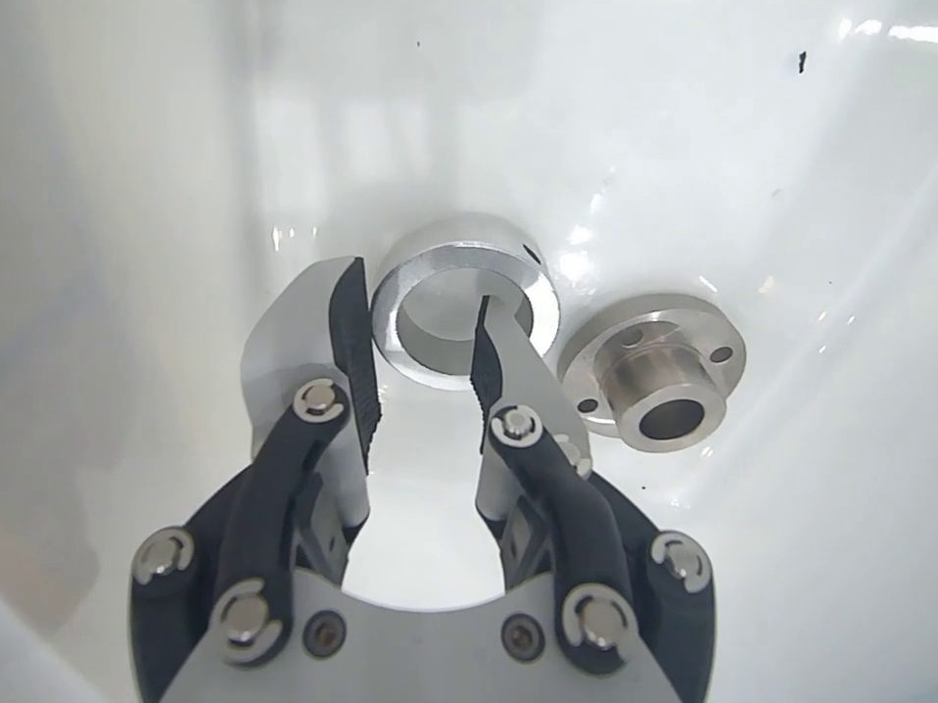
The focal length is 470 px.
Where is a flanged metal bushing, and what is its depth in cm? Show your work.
Position in the image: (655, 373)
Edges: (619, 436), (681, 293)
Span in the image = √((681 - 619)² + (436 - 293)²) = 156 px
Actual span ≈ 4.6 cm
Depth = focal length × actual span / span in the image = 470 × 4.6 / 156 = 13.9 cm
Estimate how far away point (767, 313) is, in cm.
14.1
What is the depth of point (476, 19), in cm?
9.7
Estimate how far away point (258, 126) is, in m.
0.110
